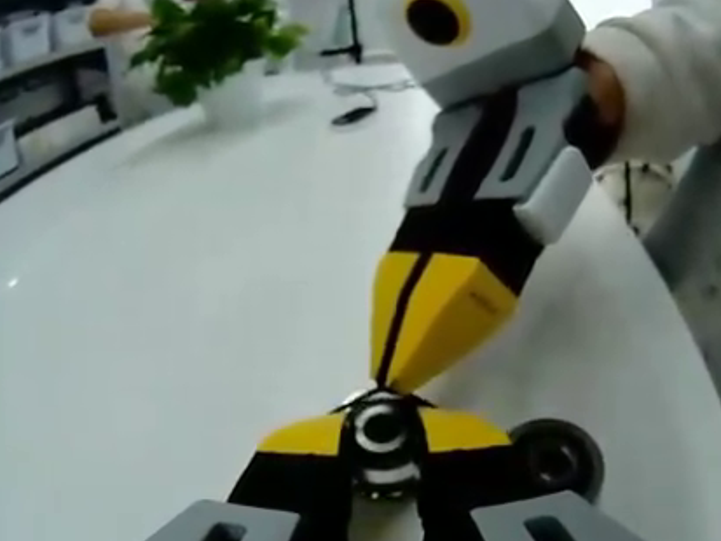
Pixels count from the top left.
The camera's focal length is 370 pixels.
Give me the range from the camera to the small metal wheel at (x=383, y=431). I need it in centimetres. about 11.8 centimetres
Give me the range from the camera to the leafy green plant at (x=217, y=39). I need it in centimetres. about 54.8 centimetres
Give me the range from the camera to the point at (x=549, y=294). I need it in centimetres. about 19.7 centimetres
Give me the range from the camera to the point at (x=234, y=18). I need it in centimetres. about 53.3 centimetres
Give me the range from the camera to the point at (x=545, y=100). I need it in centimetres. about 11.4 centimetres
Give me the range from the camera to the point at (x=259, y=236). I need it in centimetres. about 28.7 centimetres
